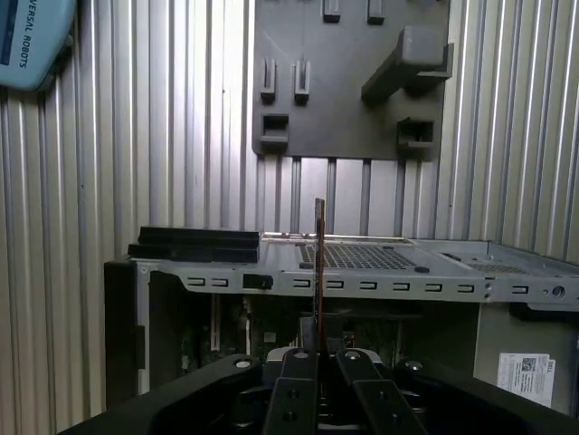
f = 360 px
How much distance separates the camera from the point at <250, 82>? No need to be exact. 39 centimeters
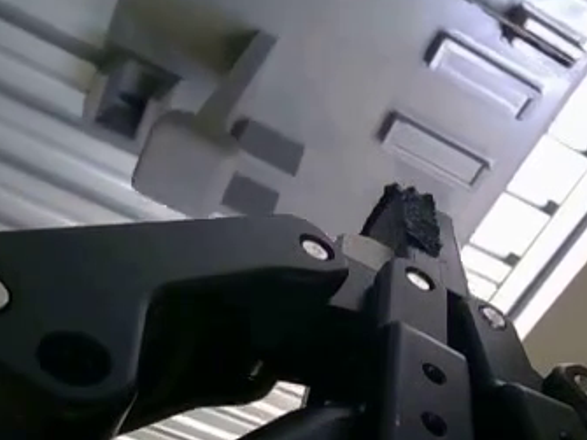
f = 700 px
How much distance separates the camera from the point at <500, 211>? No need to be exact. 38 centimeters
